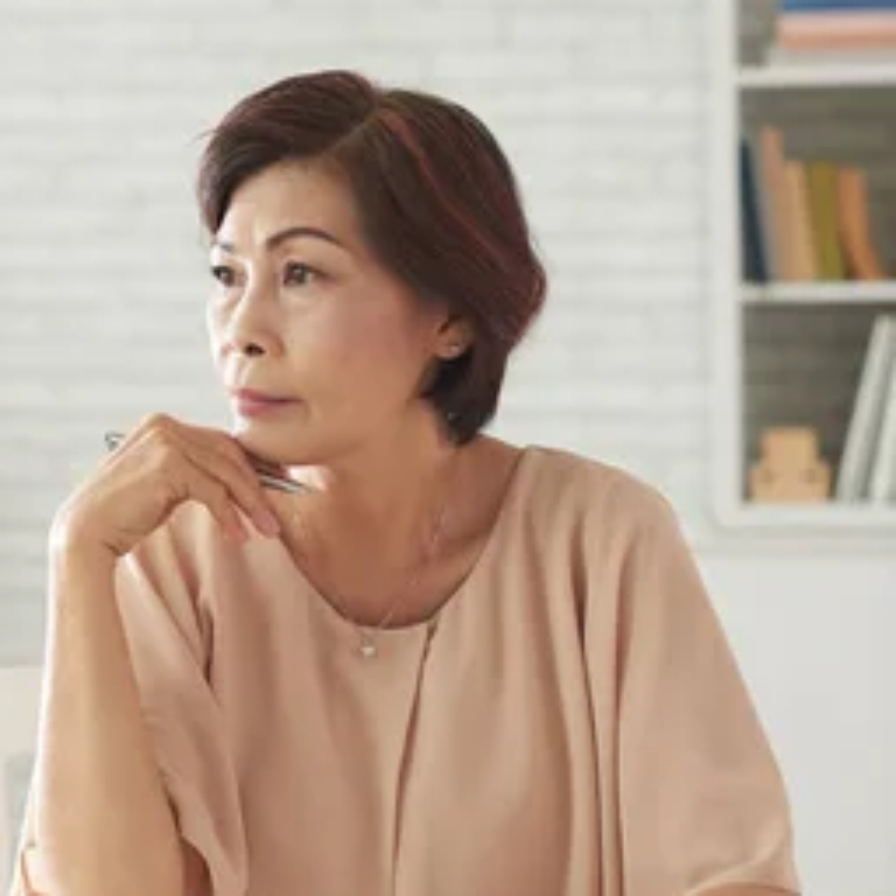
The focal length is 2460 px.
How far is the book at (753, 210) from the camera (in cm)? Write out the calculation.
Endpoints: (745, 135), (756, 285)
True span: about 22.5 cm
Span in the image = sqrt((756 - 745)^2 + (285 - 135)^2) = 150 px
Depth = focal length * true span / span in the image = 2460 * 22.5 / 150 = 369.0 cm
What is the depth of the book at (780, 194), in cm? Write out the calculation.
Endpoints: (767, 125), (793, 282)
True span: about 23.7 cm
Span in the image = sqrt((793 - 767)^2 + (282 - 125)^2) = 159 px
Depth = focal length * true span / span in the image = 2460 * 23.7 / 159 = 366.7 cm
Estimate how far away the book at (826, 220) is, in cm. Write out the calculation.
Endpoints: (820, 161), (831, 280)
True span: about 17.9 cm
Span in the image = sqrt((831 - 820)^2 + (280 - 161)^2) = 120 px
Depth = focal length * true span / span in the image = 2460 * 17.9 / 120 = 366.9 cm
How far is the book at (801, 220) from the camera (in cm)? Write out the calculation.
Endpoints: (800, 160), (800, 282)
True span: about 18.1 cm
Span in the image = 282 - 160 = 122 px
Depth = focal length * true span / span in the image = 2460 * 18.1 / 122 = 365.0 cm
